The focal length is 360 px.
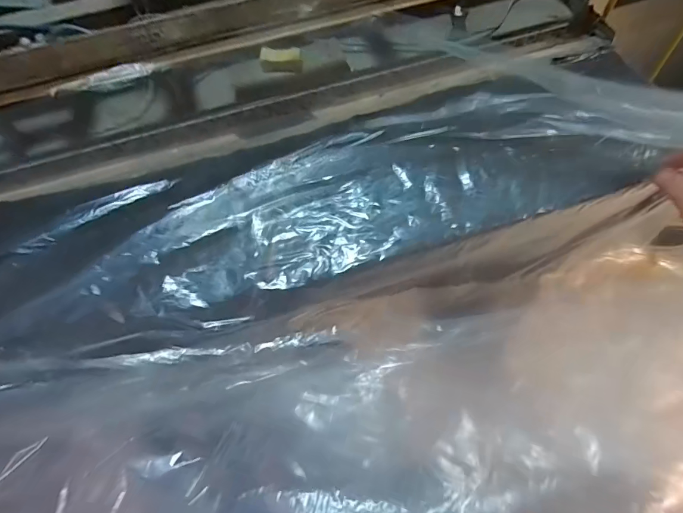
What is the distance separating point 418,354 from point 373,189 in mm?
190

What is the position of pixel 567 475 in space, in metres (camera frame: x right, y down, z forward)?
(0.209, 0.202, 0.329)

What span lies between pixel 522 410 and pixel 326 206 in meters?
0.301

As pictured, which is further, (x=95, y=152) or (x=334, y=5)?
(x=95, y=152)

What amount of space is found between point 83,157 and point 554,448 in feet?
1.924

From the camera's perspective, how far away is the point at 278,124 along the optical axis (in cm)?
45.4

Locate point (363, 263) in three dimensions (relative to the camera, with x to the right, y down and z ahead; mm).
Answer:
(22, 7, 355)

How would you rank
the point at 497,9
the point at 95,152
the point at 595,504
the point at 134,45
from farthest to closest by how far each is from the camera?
the point at 497,9 → the point at 95,152 → the point at 134,45 → the point at 595,504

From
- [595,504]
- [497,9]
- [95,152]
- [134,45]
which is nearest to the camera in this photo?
[595,504]

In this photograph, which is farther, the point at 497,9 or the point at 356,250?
the point at 497,9

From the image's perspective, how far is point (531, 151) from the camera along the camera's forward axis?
39.3 centimetres

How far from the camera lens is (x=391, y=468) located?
35.9 cm

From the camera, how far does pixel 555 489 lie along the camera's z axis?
12.81 inches

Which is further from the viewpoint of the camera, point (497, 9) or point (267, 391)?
point (497, 9)

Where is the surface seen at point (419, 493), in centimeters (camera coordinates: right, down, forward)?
(7.5, 23.0, 34.6)

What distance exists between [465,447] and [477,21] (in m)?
0.547

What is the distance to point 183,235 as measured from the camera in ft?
1.146

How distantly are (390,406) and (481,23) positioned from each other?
0.521m

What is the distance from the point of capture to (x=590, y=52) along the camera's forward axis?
0.452 m

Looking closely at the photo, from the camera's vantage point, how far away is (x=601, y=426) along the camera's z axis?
348 mm

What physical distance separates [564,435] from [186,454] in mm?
415

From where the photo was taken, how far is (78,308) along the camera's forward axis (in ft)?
1.054

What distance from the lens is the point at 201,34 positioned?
1.174 ft
